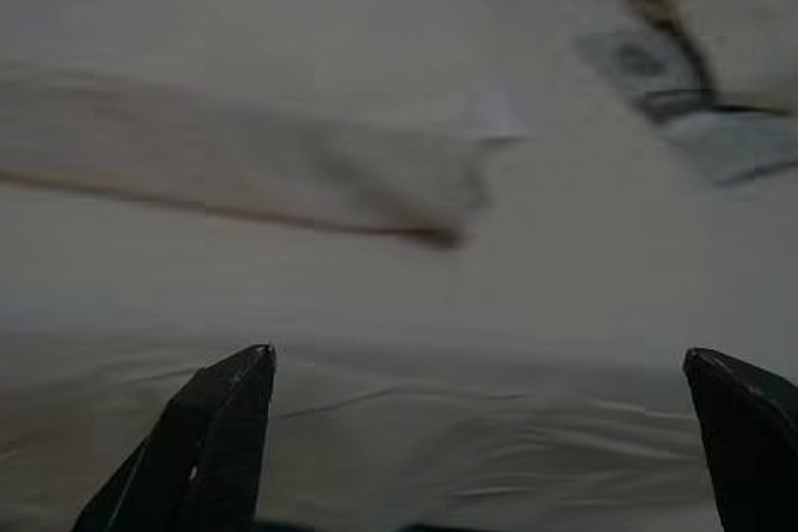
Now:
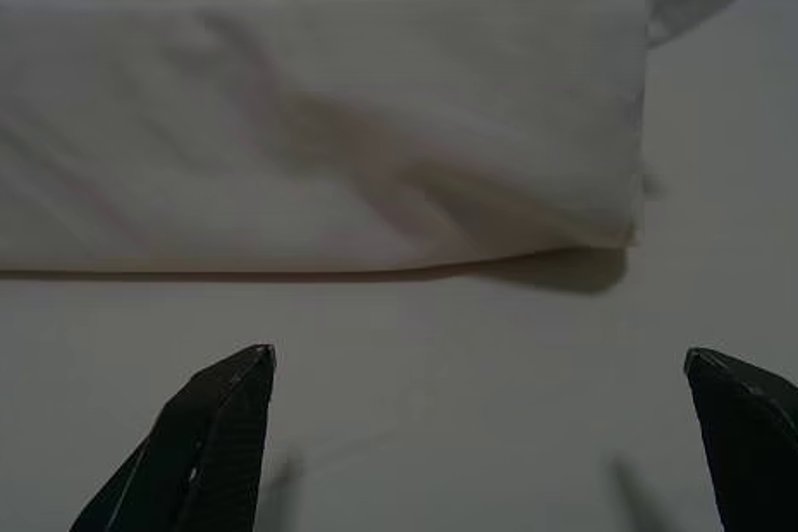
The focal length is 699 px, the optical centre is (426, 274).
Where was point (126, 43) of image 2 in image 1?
[264, 124]
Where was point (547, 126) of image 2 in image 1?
[431, 187]
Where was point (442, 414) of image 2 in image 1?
[372, 294]
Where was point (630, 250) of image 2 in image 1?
[464, 236]
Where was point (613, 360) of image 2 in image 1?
[444, 283]
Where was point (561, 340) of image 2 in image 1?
[425, 271]
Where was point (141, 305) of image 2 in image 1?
[245, 230]
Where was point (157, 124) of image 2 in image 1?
[269, 157]
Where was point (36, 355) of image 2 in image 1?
[200, 246]
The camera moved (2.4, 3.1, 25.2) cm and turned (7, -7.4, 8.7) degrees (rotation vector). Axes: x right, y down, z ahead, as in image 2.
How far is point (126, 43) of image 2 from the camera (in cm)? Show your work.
Same point in image 1: (264, 124)
Lens distortion: small
Corrected for the turn = (264, 124) rotated by (-7, 7.4, -8.7) degrees = (345, 232)
Parallax in x = 345 − 126 = 219 px
Pixels from centre = 345 − 426 = -81 px
Depth = (focal length × move right − pixels from centre × move ahead) ÷ parallax = (699 × 2.4 − (-81) × 25.2) ÷ 219 = (1677.6 − (-2041.2)) ÷ 219 = 3718.8 ÷ 219 = 17.0 cm
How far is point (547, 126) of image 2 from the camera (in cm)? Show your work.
Same point in image 1: (431, 187)
Lens distortion: small
Corrected for the turn = (431, 187) rotated by (-7, 7.4, -8.7) degrees = (514, 266)
Parallax in y = 266 − 126 = 140 px
Pixels from centre = 266 − 274 = -8 px
Depth = (focal length × move down − pixels from centre × move ahead) ÷ parallax = (699 × 3.1 − (-8) × 25.2) ÷ 140 = (2166.9 − (-201.6)) ÷ 140 = 2368.5 ÷ 140 = 16.9 cm
